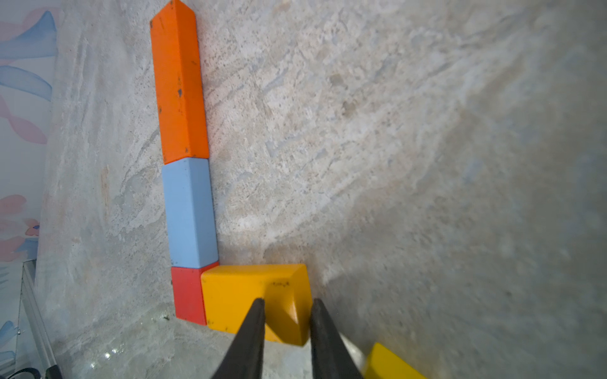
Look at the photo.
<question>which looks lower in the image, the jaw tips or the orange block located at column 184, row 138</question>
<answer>the jaw tips</answer>
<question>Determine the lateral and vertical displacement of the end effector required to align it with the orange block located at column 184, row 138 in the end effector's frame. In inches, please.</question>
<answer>left 2.4, up 2.3</answer>
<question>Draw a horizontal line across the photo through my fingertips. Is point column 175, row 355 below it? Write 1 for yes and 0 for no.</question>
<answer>1</answer>
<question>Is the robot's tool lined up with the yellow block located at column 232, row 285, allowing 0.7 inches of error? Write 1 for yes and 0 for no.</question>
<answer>0</answer>
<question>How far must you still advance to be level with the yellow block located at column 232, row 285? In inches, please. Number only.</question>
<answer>0.5</answer>
